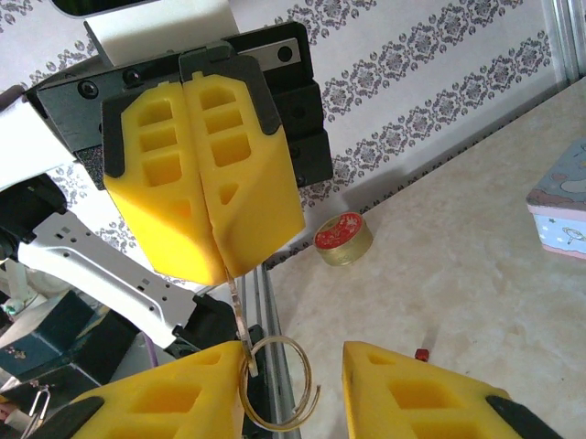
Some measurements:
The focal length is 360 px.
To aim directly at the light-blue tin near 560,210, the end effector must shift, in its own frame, down.
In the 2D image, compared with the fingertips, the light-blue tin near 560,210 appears higher.
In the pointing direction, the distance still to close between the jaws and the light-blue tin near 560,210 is 26.8cm.
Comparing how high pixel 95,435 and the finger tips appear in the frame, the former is lower.
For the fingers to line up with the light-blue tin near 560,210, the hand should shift 27.8cm to the right.
